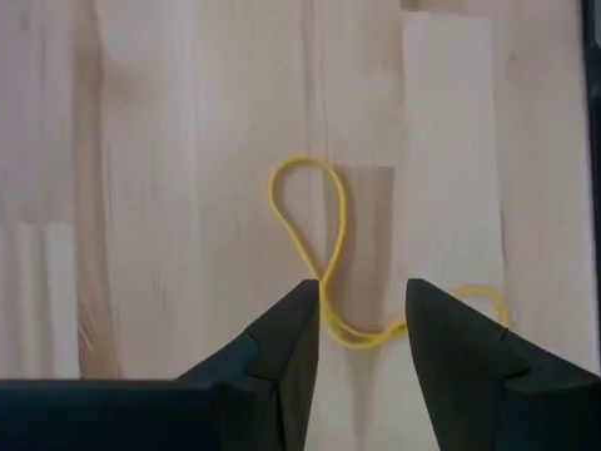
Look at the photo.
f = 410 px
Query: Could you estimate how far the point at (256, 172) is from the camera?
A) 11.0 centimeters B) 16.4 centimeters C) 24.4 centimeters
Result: B
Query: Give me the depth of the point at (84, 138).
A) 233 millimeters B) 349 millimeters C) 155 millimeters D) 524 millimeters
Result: C
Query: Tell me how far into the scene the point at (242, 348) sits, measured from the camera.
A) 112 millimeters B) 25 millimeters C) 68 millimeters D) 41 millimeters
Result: C
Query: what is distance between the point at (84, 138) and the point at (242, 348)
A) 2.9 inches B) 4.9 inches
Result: B
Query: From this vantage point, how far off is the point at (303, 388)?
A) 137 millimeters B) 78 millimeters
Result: B
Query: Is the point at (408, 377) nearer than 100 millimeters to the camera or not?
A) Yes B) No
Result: B
